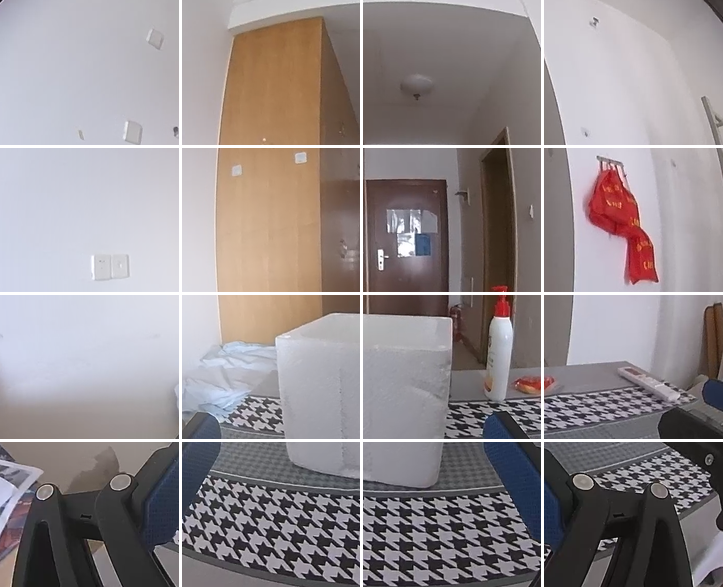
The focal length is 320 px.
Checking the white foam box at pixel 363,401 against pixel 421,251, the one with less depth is the white foam box at pixel 363,401.
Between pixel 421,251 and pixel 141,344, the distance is 3.427 meters.
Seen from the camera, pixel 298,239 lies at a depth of 1.539 meters.
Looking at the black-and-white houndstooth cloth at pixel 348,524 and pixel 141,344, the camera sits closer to the black-and-white houndstooth cloth at pixel 348,524.
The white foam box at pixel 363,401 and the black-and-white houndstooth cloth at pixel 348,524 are 0.124 meters apart.
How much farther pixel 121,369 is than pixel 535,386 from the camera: 0.368 meters.
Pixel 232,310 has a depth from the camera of 1.611 meters.
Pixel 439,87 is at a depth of 2.346 meters.
